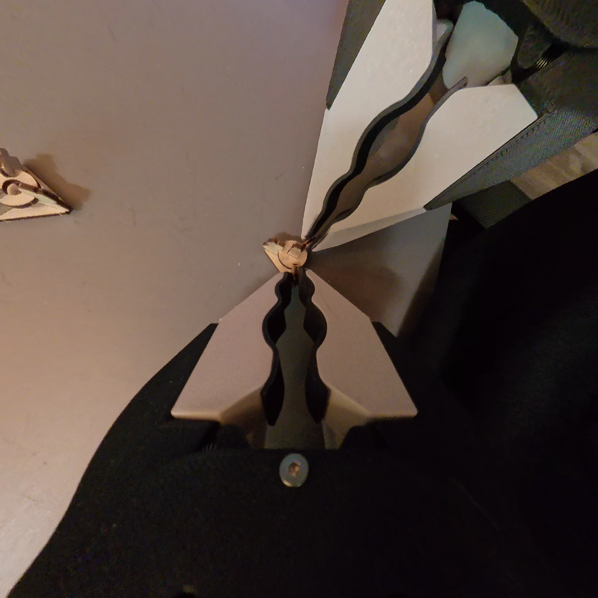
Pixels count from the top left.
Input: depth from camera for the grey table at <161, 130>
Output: approx. 14.8 centimetres
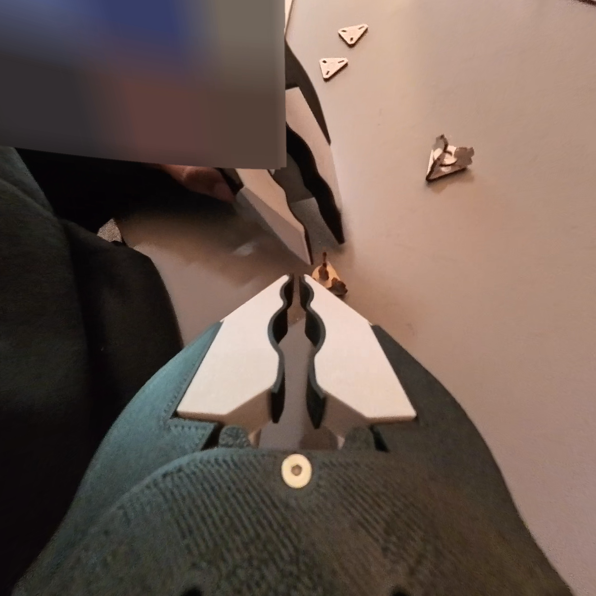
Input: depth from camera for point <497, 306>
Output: approx. 15.7 centimetres
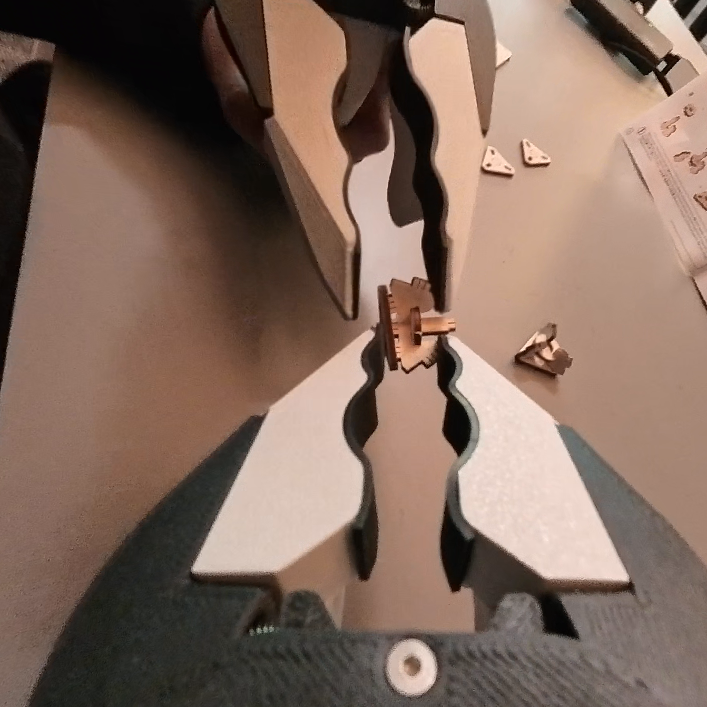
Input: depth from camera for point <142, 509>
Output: approx. 16.6 centimetres
